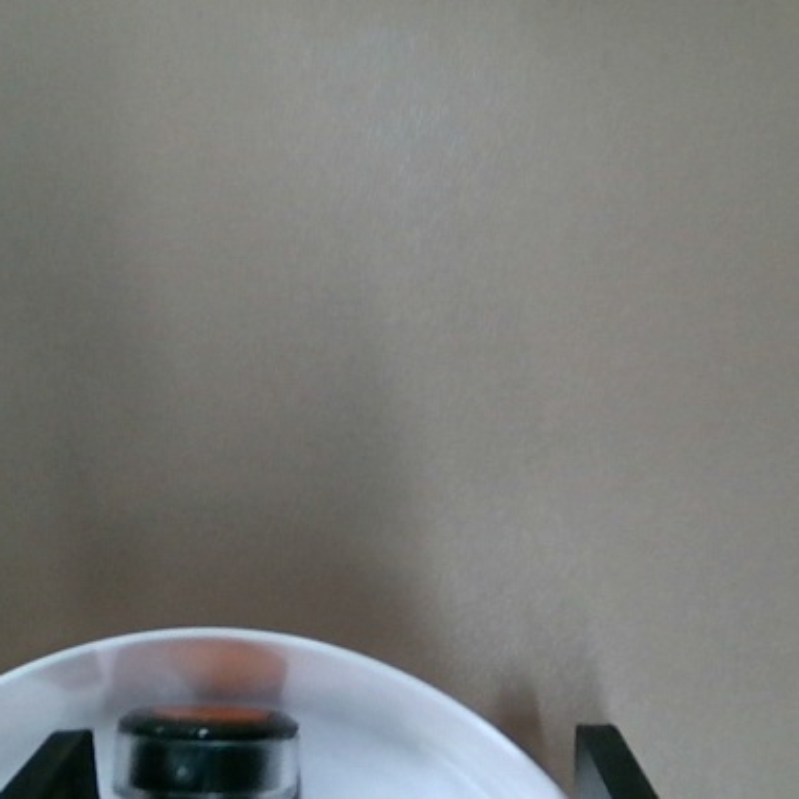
By my estimate, the plate @ 436,791 is 16.3 centimetres from the camera.
The switch @ 207,791 sits 2.9 centimetres from the gripper's fingertips.
Looking through the wrist camera, the vertical separation between the gripper's forward line and the plate @ 436,791 is 0.7 centimetres down.
Measured sideways from the fingers, the position of the plate @ 436,791 is 2.1 centimetres to the right.
